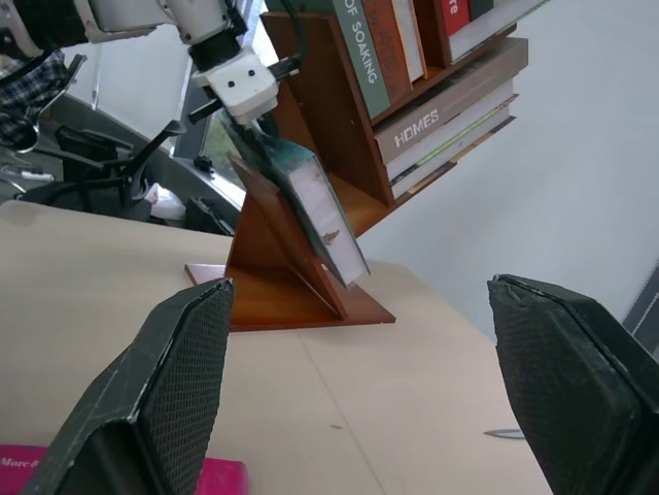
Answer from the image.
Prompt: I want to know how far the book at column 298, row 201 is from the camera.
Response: Approximately 15.9in

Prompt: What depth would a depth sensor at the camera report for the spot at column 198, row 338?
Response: Approximately 3.1in

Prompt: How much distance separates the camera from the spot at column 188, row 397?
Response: Approximately 2.8in

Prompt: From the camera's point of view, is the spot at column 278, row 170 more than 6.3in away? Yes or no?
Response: Yes

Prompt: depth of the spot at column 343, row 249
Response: Approximately 17.3in

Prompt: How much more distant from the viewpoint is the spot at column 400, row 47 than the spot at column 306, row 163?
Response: Approximately 2.3in

